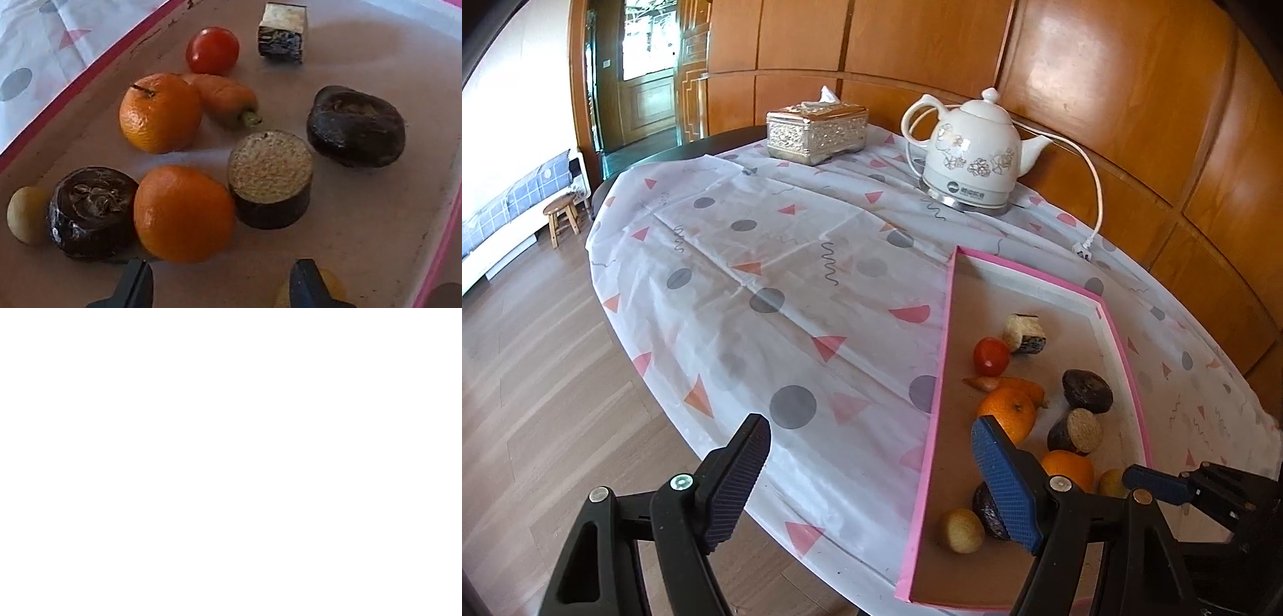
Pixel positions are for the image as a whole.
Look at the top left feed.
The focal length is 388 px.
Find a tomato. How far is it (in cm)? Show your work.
Pixel: (211, 49)
Edge pixels: (187, 48), (239, 53)
Size in pixels = sqrt((239 - 187)**2 + (53 - 48)**2) = 52 px
Real size ~ 2.9 cm
Depth = focal length * real size / size in pixels = 388 * 2.9 / 52 = 21.6 cm
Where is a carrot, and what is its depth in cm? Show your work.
Pixel: (225, 98)
Edge pixels: (212, 118), (230, 78)
Size in pixels = sqrt((230 - 212)**2 + (118 - 78)**2) = 44 px
Real size ~ 2.2 cm
Depth = focal length * real size / size in pixels = 388 * 2.2 / 44 = 19.4 cm
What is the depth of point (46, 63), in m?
0.255
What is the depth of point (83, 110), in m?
0.205
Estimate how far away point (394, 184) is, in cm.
17.1
